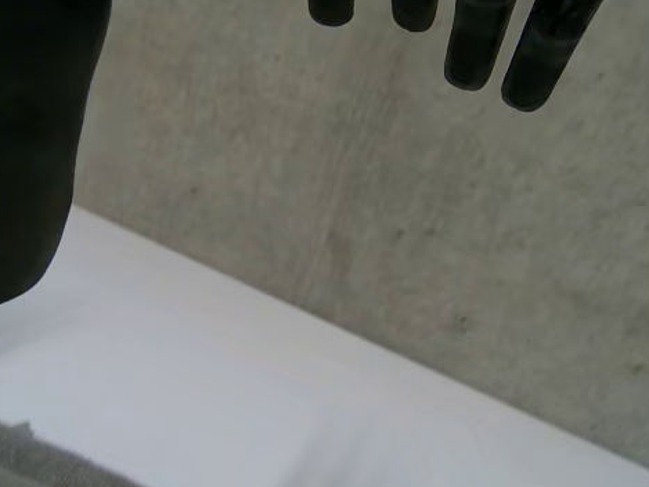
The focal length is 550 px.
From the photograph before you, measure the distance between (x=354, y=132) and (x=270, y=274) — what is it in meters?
0.235

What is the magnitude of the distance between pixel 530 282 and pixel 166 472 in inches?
18.19

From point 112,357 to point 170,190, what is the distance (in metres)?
0.339

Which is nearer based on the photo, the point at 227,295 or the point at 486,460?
the point at 486,460

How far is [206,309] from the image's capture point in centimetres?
69.2

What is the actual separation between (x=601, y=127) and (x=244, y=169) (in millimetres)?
453

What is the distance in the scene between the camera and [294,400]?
56.5 centimetres

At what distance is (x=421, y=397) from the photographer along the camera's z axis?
64.7cm

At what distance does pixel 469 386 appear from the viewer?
710 mm

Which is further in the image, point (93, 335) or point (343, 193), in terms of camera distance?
point (343, 193)

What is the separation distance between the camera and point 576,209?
636mm

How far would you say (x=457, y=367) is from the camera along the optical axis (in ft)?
2.344

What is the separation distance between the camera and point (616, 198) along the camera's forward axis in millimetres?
621

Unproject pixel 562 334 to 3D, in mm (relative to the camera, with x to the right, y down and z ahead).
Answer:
(285, 108, 664)

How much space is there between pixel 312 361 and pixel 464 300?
0.208 metres

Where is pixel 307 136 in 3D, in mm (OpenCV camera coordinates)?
(-22, -144, 730)

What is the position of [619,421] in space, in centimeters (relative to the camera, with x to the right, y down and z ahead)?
(34.9, 21.0, 65.9)

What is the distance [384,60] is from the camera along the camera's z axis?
2.229ft

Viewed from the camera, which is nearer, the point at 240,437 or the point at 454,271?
the point at 240,437

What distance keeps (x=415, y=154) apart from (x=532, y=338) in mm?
267

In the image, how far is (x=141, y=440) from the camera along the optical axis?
17.64 inches
